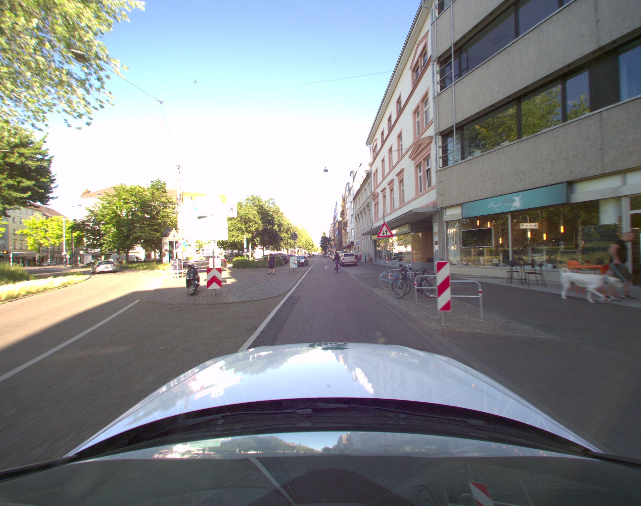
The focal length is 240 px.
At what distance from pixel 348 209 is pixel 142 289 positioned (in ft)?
158

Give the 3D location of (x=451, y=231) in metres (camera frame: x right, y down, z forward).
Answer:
(6.80, -1.06, 12.91)

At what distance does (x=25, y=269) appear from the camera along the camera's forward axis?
23.1 meters

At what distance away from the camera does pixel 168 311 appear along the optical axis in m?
6.51

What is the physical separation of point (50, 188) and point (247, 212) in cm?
3183

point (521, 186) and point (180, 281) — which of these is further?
point (180, 281)

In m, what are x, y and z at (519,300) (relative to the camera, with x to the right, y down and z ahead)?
(5.25, 1.31, 6.47)

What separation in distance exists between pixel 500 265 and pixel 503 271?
297 mm

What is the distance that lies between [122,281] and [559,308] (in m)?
22.0

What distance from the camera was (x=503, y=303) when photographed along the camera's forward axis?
641 cm

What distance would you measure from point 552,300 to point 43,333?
11667 millimetres

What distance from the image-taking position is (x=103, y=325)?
5338mm

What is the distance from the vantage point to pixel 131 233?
31.9 m

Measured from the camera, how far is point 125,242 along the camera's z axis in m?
37.7

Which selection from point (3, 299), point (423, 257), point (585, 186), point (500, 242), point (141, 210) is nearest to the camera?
point (585, 186)

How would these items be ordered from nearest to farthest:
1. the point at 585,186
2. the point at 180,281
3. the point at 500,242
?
the point at 585,186, the point at 500,242, the point at 180,281

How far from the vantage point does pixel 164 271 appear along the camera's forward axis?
80.8ft

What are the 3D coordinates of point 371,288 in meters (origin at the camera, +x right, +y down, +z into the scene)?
(2.06, 1.62, 10.62)

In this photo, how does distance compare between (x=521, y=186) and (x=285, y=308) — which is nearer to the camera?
(x=285, y=308)

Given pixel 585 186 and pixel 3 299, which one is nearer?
pixel 585 186

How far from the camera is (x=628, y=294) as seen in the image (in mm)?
5919

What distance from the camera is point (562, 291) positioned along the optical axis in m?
6.53

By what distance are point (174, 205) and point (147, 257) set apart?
23.8 meters
